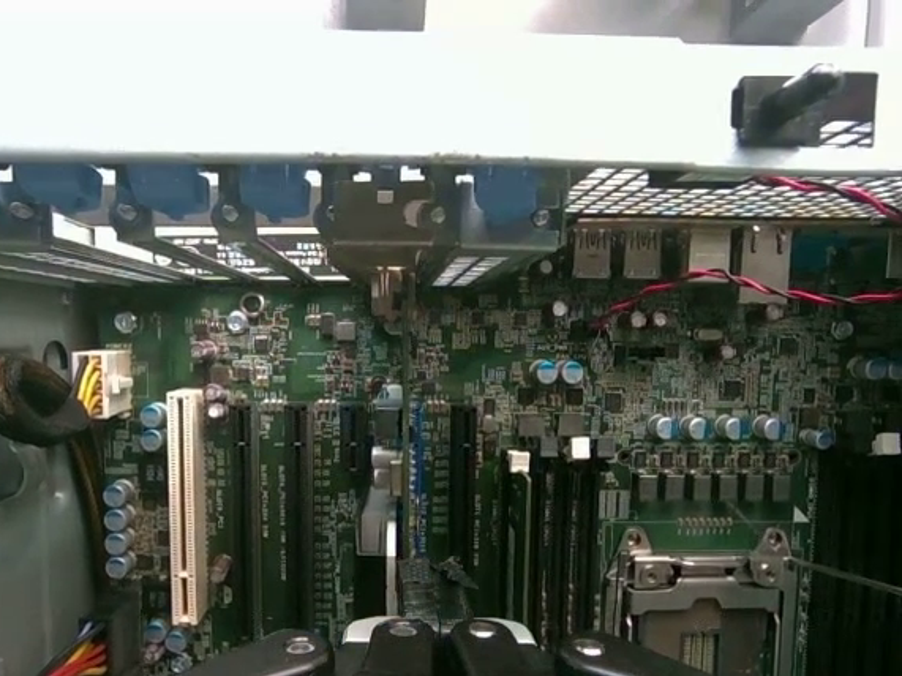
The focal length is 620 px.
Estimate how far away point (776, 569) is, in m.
0.24
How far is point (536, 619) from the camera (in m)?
0.24
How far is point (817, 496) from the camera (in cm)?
24.0
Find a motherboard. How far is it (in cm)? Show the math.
Position in the image: (590, 450)
Edge pixels: (107, 447), (817, 473)
Apparent size = √((817 - 107)² + (473 - 447)²) = 710 px
Actual size ≈ 27.3 cm
Distance = focal length · actual size / apparent size = 620 · 27.3 / 710 = 23.8 cm
